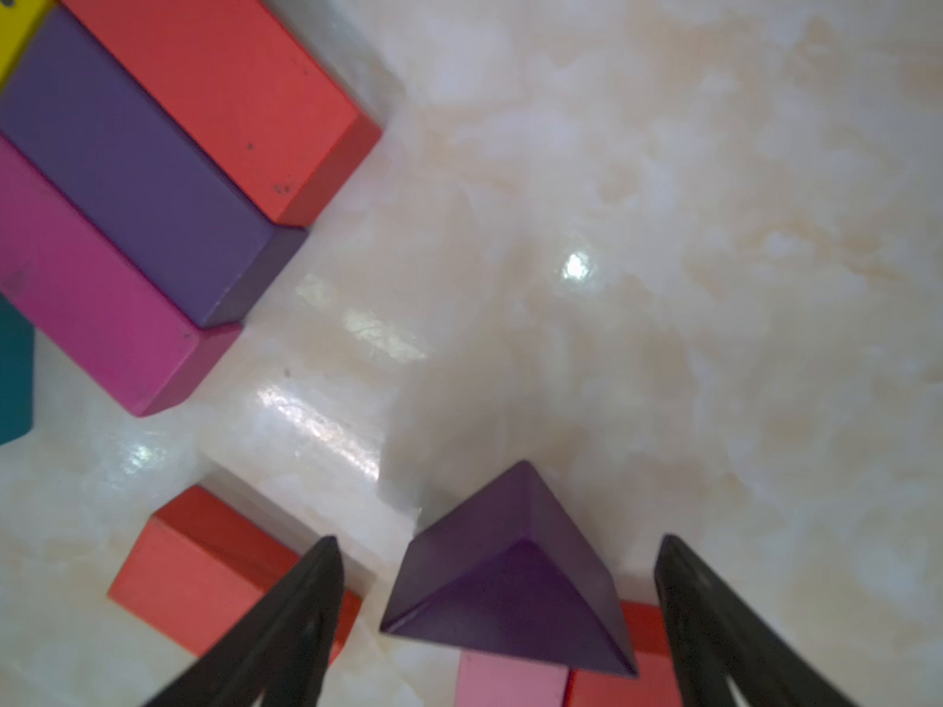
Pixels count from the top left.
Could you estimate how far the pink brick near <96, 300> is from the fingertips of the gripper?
Around 111 mm, I'd say.
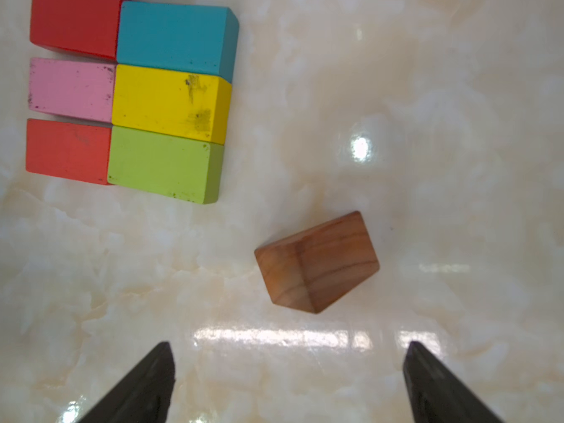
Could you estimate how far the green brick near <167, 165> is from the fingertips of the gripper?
Around 106 mm, I'd say.
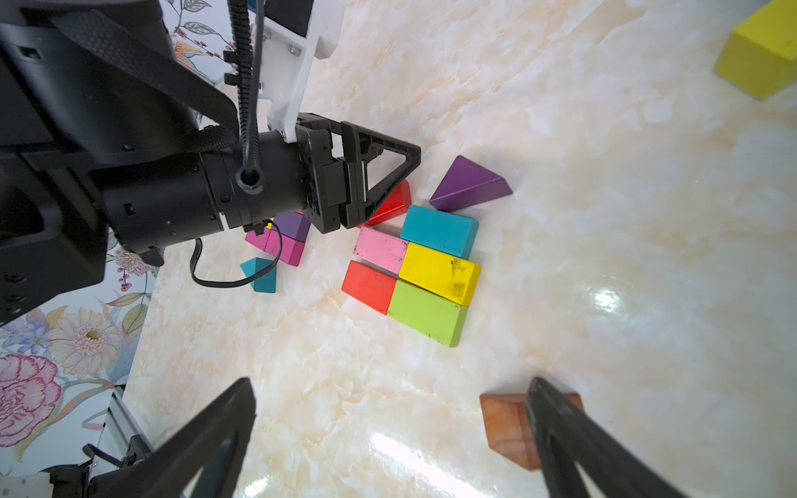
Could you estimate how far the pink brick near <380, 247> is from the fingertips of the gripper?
Around 169 mm, I'd say.
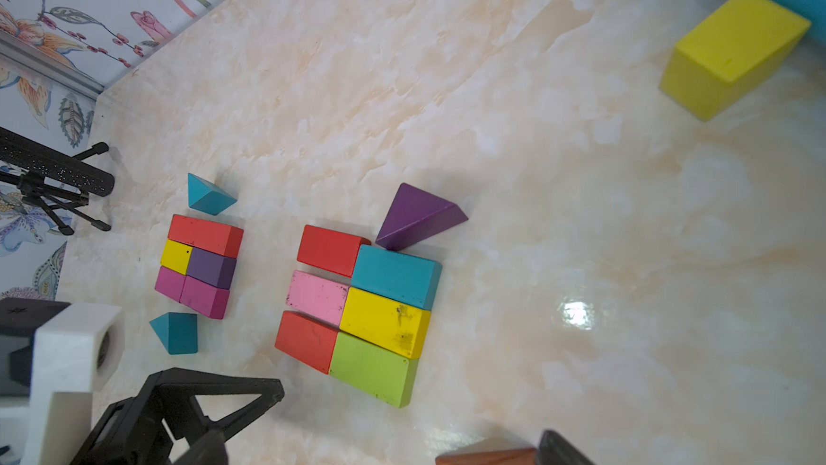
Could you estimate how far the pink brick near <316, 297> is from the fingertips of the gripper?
Around 165 mm, I'd say.
